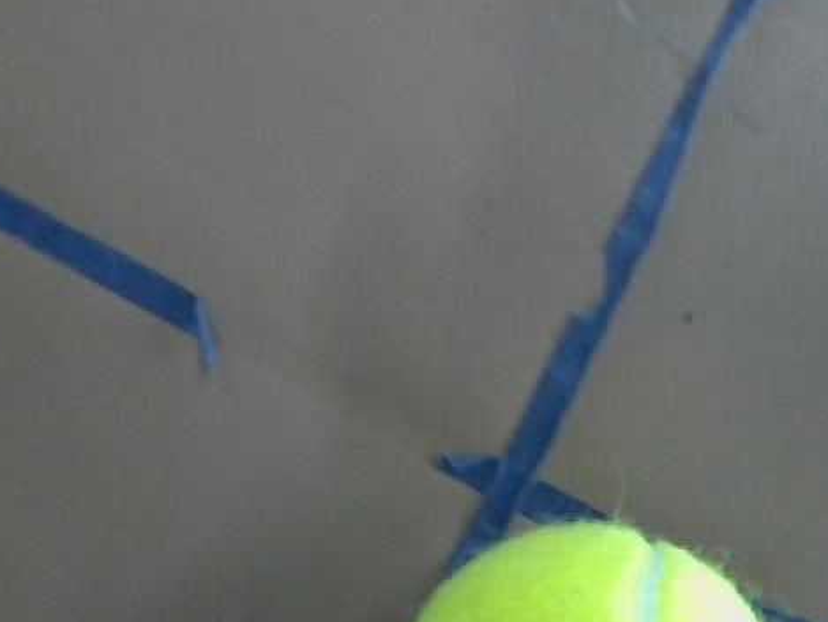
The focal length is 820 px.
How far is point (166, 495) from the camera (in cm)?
21.1
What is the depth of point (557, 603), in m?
0.149
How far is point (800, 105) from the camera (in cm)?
20.5
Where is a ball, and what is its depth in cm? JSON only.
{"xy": [581, 605], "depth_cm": 14.8}
